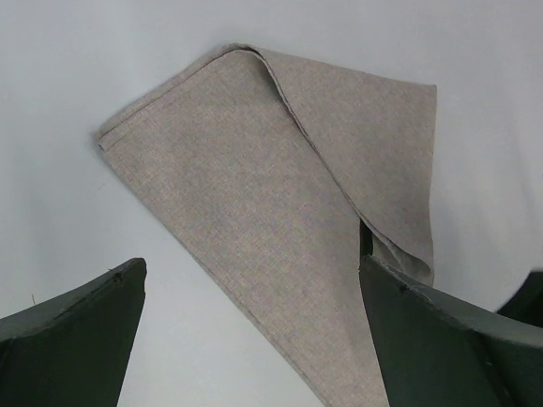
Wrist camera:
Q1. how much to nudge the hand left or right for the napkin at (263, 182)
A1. Right 0.9 centimetres

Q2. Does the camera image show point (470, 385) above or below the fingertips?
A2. Below

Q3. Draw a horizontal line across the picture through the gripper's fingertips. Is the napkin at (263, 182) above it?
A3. Yes

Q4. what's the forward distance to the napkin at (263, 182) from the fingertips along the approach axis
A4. ~18.3 centimetres

